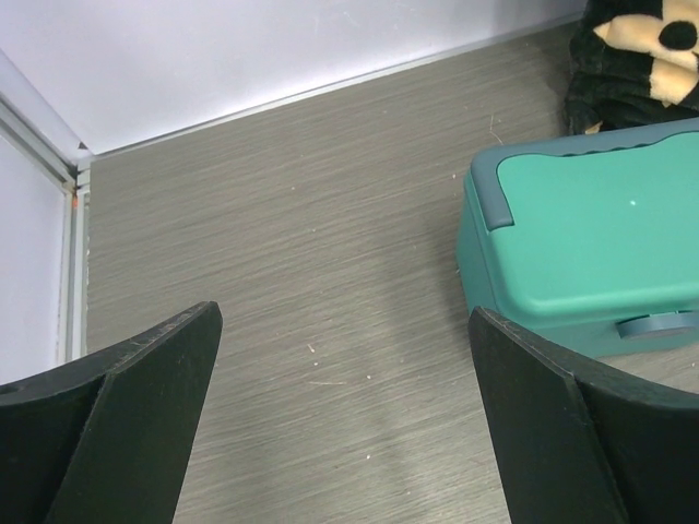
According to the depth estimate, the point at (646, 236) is 29.4 cm from the camera.
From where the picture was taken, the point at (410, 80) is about 61.8 cm away.
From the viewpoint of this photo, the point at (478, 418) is 39.4 cm away.
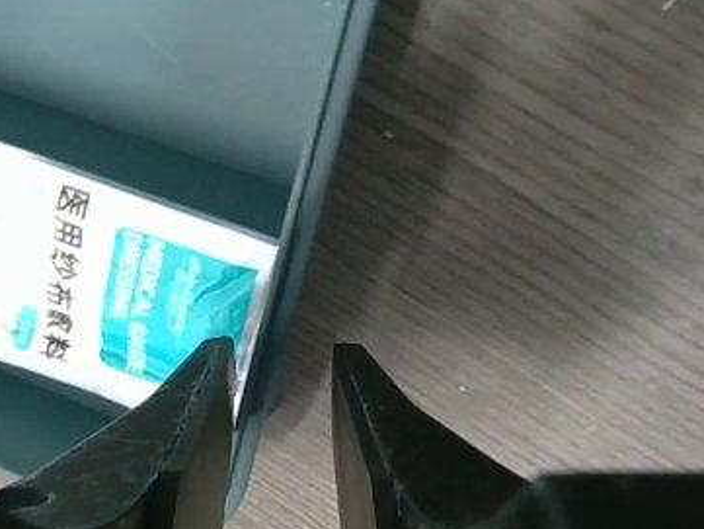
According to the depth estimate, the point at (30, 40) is 15.5 cm from the camera.
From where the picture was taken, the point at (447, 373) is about 16.3 cm away.
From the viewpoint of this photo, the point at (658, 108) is 13.4 cm away.
